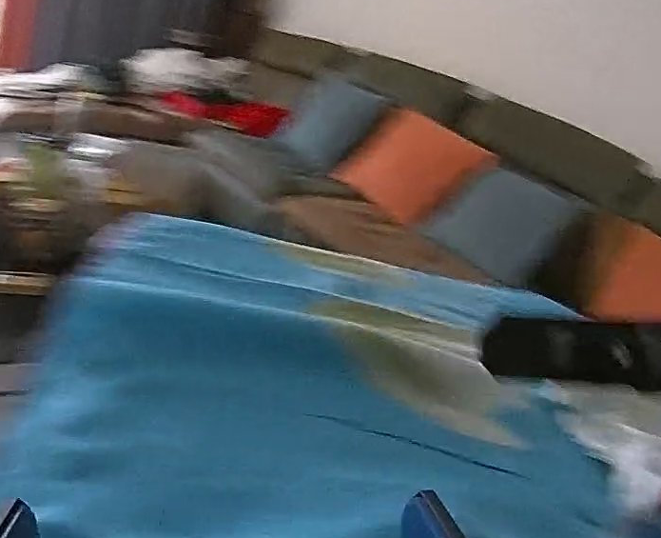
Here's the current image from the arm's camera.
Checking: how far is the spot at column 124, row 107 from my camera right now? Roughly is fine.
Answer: 225 cm
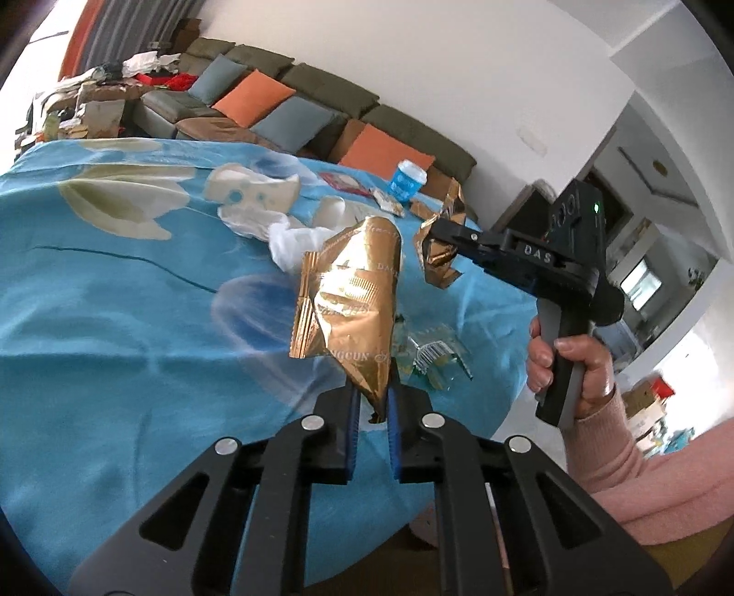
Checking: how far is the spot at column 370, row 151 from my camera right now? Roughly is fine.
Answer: 131 cm
